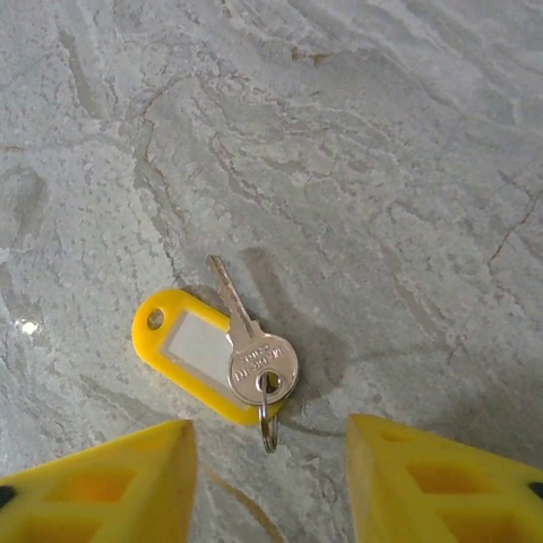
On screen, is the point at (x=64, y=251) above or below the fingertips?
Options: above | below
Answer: above
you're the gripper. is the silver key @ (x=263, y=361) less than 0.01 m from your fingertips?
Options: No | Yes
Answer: No
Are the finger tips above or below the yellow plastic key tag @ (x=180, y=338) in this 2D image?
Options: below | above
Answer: below
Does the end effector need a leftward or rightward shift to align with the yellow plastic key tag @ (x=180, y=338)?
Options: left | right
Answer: left
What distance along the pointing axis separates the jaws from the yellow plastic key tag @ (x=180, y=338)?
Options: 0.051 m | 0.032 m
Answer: 0.032 m
